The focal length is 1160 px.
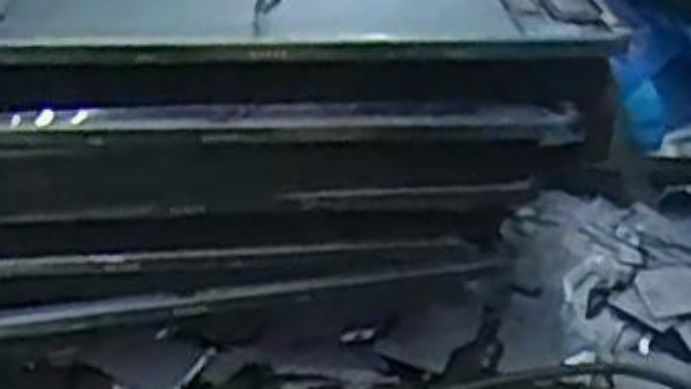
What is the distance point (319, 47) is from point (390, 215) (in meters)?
0.07

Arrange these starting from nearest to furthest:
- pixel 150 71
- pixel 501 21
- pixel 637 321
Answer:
pixel 150 71 < pixel 501 21 < pixel 637 321

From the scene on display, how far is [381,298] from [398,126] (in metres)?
0.09

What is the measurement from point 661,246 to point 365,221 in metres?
0.21

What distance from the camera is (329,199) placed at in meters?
0.40

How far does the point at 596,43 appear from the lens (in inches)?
15.43

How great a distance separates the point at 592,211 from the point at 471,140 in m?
0.22

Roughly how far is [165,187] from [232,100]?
4.0cm

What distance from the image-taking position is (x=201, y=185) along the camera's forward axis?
0.40m

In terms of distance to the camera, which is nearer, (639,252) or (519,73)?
(519,73)

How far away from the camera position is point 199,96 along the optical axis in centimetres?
38.0

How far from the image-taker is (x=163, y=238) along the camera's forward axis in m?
0.41

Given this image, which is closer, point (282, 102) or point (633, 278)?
point (282, 102)

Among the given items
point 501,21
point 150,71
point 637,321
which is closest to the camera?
point 150,71

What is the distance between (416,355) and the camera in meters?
0.49

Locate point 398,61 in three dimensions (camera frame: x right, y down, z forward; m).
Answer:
(0.017, -0.044, 0.380)

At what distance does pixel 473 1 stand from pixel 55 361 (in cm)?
22.3

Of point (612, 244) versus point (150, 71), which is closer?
point (150, 71)

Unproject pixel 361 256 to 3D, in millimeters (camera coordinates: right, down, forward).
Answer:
(6, 23, 428)

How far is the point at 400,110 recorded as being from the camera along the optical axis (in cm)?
38.9

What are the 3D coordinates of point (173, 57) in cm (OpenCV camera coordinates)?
(-5.5, -4.4, 37.5)

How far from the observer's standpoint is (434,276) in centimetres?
44.7

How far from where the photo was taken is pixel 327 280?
0.43 m
